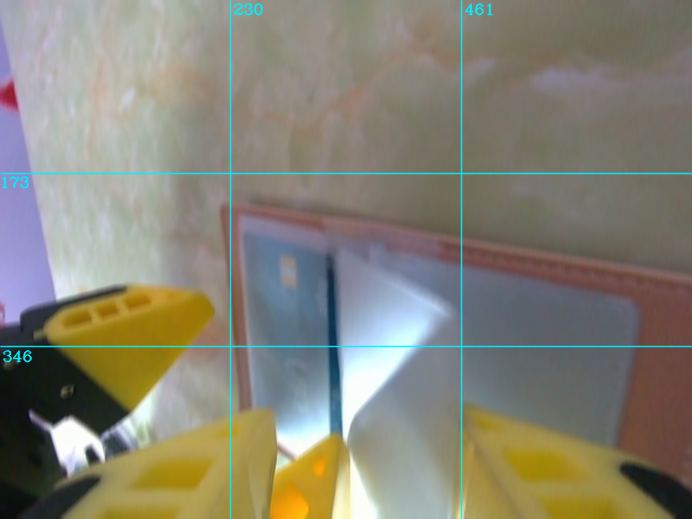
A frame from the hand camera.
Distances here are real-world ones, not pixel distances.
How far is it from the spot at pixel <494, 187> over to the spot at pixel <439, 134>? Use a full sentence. Measured point to point, the spot at pixel <494, 187> and the spot at pixel <439, 134> are 20 millimetres apart.
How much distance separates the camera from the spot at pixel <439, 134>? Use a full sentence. Seen from the camera, the spot at pixel <439, 134> lies at a depth of 105 millimetres.
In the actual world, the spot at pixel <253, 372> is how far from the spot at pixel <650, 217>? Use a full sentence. Taking depth into account, the spot at pixel <253, 372> and the spot at pixel <650, 217> are 155 millimetres apart.
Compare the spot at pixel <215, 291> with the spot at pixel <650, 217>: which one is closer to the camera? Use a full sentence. Of the spot at pixel <215, 291> and the spot at pixel <650, 217>, the shallower in depth is the spot at pixel <650, 217>.
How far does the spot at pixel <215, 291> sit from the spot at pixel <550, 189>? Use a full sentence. The distance separating the spot at pixel <550, 189> and the spot at pixel <215, 291> is roughly 160 millimetres.
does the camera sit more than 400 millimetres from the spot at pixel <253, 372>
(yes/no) no
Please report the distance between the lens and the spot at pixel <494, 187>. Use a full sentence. Relative to the camera, the spot at pixel <494, 187> sits at a depth of 98 millimetres.
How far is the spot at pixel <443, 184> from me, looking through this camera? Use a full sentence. The image puts the spot at pixel <443, 184> at a depth of 107 millimetres.
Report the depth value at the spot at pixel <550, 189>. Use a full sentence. The camera sees the spot at pixel <550, 189> at a depth of 89 millimetres.
